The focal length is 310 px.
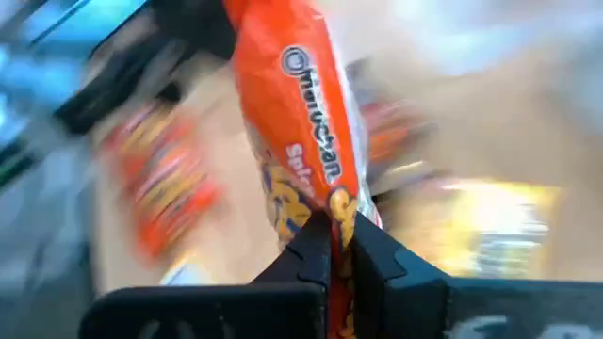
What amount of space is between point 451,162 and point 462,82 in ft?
0.298

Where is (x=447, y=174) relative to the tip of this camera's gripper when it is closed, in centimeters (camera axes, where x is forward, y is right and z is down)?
(19.6, 13.1, -1.5)

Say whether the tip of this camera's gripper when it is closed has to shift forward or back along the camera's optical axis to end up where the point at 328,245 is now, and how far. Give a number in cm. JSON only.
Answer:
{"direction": "back", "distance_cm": 3.3}

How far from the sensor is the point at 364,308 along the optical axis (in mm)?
71

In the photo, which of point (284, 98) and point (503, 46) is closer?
point (284, 98)

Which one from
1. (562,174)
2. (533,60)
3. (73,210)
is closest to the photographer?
(562,174)

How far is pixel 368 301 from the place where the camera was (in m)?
0.067

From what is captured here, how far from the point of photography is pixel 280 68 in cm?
9.0

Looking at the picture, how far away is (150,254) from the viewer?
39.1 centimetres

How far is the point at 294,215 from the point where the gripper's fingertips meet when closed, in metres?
0.017

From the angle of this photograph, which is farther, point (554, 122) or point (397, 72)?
point (397, 72)

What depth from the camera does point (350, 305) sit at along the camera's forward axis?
0.089m

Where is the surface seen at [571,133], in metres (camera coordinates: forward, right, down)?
(0.276, 0.242, -0.035)

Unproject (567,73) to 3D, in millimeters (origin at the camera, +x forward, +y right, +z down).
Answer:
(293, 253, -94)

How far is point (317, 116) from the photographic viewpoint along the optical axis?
0.090 m

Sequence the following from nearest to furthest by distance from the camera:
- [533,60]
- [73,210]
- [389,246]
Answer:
1. [389,246]
2. [533,60]
3. [73,210]

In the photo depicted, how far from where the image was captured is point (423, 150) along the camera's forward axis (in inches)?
12.73

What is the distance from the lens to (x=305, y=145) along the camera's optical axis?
0.090m

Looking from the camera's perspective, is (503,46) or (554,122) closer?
(554,122)

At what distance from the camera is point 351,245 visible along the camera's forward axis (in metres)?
0.082

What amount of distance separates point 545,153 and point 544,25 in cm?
13.9

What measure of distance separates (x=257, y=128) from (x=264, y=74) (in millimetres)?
17

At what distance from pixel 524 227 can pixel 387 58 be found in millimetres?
231

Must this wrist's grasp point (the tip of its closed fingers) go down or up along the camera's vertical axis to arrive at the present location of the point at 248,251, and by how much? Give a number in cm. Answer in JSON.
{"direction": "down", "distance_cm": 7.8}

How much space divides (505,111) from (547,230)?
11.9 centimetres

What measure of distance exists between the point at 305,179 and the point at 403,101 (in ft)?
0.946

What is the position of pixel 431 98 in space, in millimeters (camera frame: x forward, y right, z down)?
(335, 138, -80)
